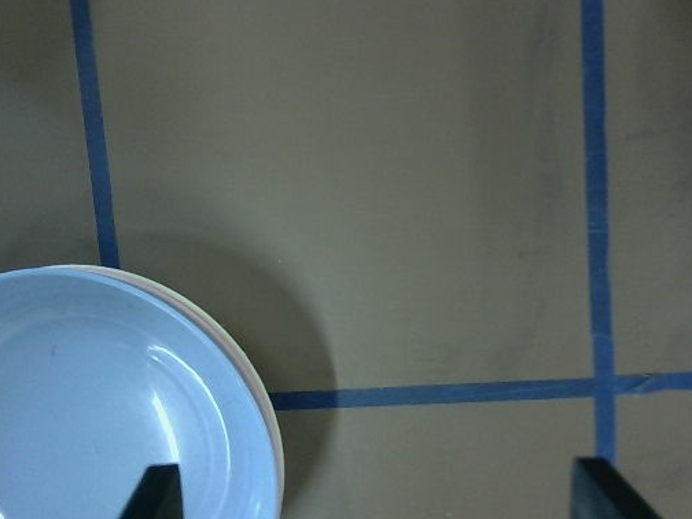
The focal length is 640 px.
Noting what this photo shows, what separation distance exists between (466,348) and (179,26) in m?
0.21

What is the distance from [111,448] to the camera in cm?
34.1

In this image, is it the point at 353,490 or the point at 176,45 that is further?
the point at 353,490

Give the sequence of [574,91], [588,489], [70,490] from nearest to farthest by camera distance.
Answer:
1. [588,489]
2. [574,91]
3. [70,490]

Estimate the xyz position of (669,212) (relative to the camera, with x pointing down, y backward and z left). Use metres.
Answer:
(-0.023, -0.309, -0.154)

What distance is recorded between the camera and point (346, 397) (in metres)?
0.33

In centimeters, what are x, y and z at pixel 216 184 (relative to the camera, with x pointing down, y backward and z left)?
(-3.8, -32.3, 6.6)

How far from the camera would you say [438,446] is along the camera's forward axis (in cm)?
33.5

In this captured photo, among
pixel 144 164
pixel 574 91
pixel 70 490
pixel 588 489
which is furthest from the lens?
pixel 70 490

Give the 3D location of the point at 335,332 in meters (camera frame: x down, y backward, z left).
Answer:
(0.038, -0.330, 0.005)

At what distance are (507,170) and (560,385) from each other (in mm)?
111

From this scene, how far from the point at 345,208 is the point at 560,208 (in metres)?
0.10

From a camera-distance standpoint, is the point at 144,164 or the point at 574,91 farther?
the point at 144,164

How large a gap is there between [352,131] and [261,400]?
13.8 centimetres

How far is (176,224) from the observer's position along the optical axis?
0.33m

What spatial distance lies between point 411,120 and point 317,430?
0.548 feet

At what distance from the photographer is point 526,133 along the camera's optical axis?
30.8 centimetres

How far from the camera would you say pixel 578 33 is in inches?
11.78

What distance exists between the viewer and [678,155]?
0.999 feet

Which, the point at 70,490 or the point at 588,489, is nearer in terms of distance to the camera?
the point at 588,489

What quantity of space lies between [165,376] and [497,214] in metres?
0.19

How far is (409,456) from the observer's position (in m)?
0.34

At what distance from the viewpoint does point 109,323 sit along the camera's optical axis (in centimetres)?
32.7
